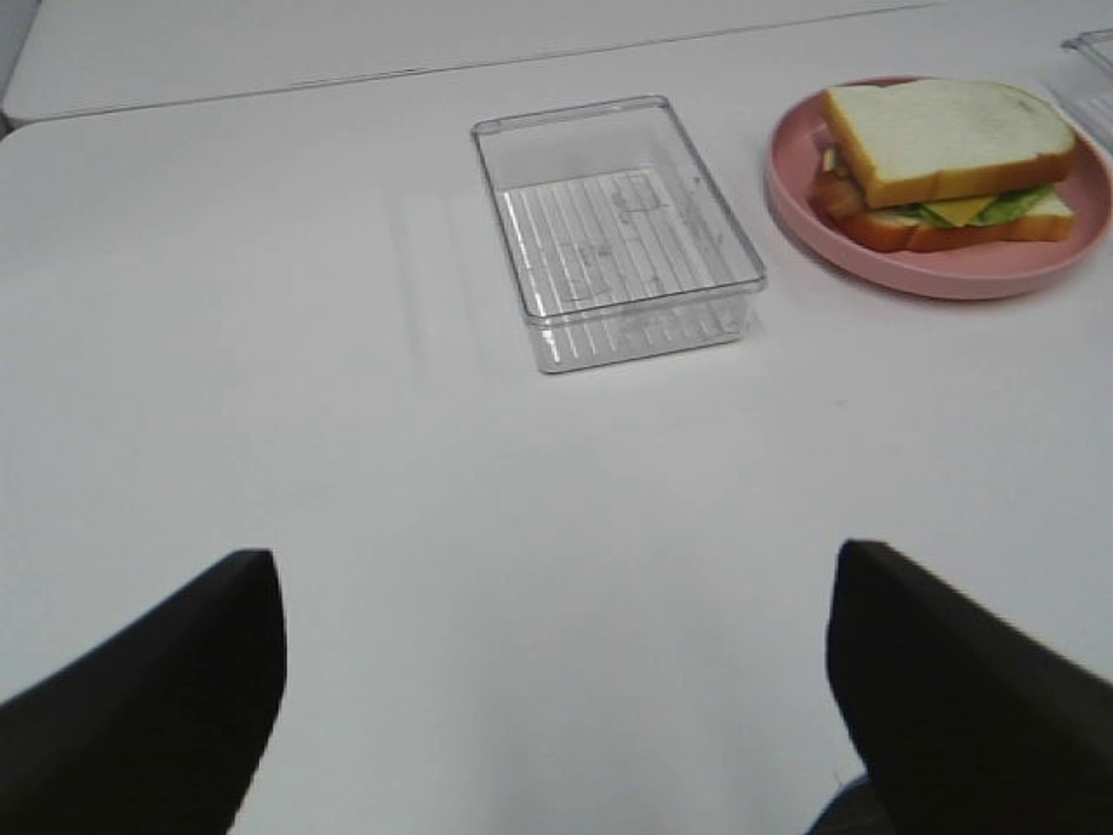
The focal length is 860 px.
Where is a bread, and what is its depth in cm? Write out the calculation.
Pixel: (933, 138)
Opposite edges: (841, 149), (1064, 121)
Size in pixels = sqrt((1064 - 841)^2 + (149 - 121)^2) = 225 px
True size ≈ 13.6 cm
Depth = focal length * true size / size in pixels = 860 * 13.6 / 225 = 52.0 cm
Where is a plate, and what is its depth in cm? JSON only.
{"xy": [1002, 268], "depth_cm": 51.6}
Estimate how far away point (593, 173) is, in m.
0.60
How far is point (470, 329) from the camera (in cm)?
50.6
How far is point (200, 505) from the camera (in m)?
0.43
